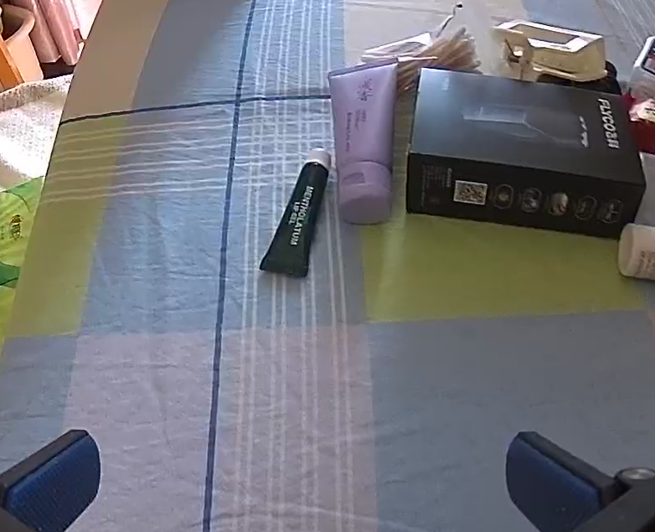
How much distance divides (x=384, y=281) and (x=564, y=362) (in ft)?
0.33

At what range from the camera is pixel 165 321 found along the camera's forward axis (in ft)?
1.01

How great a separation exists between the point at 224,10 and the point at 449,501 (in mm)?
400

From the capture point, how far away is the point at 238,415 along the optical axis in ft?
0.91

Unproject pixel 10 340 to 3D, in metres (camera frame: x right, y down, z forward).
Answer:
(-0.171, 0.039, 0.305)

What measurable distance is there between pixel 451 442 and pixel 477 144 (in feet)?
0.49

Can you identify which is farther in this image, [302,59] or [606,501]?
[302,59]

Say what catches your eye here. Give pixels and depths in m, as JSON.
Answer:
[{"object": "tabletop", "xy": [399, 389], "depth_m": 0.281}]

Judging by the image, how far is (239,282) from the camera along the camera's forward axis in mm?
321

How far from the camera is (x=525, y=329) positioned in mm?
295

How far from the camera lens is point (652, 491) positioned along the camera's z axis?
0.282 ft

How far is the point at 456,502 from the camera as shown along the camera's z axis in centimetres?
24.8

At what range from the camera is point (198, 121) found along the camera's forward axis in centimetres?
39.6

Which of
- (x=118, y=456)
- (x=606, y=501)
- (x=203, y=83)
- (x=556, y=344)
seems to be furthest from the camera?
(x=203, y=83)

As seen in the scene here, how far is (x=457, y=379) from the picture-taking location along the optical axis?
0.925 ft

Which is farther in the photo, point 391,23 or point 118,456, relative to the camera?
point 391,23

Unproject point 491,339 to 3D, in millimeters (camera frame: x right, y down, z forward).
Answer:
(79, 35, 293)

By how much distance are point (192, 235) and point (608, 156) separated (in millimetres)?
230
